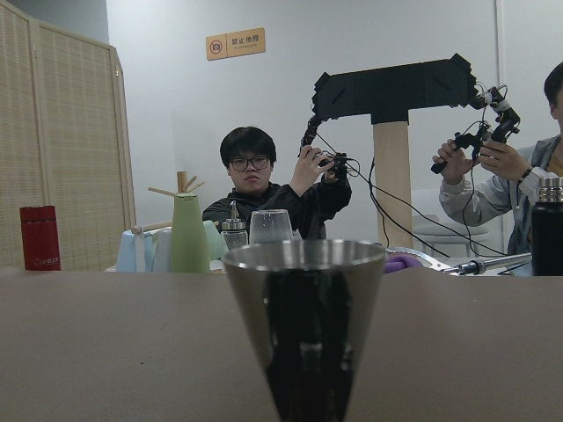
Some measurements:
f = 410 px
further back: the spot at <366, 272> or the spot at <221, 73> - The spot at <221, 73>.
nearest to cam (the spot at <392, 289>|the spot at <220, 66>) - The spot at <392, 289>.
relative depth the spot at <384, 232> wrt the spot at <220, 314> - 69.3 cm.
